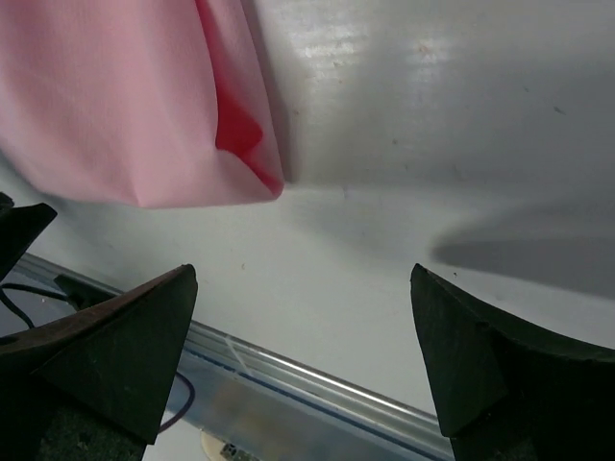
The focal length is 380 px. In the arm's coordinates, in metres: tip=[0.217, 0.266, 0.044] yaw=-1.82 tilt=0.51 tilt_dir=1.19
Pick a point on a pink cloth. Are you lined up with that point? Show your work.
Pink cloth: pixel (133, 100)
Going straight down, the gripper lands at: (337, 225)
Offset right in the picture ≈ -0.078 m
Offset up in the picture ≈ 0.050 m
Picture right, in the arm's axes = (cos(yaw), sin(yaw)) = (cos(-1.82), sin(-1.82)) = (-0.247, -0.969)
Picture up, in the arm's axes = (-sin(yaw), cos(yaw)) = (0.969, -0.247)
Move = offset right × picture right + offset up × picture up = -0.078 × (-0.247, -0.969) + 0.050 × (0.969, -0.247) = (0.068, 0.063) m
New position = tip + move = (0.217, 0.266) + (0.068, 0.063) = (0.285, 0.329) m
Distance to move = √(0.068² + 0.063²) = 0.093 m
Lined up (within 0.02 m)? 0.093 ≥ 0.02, so no
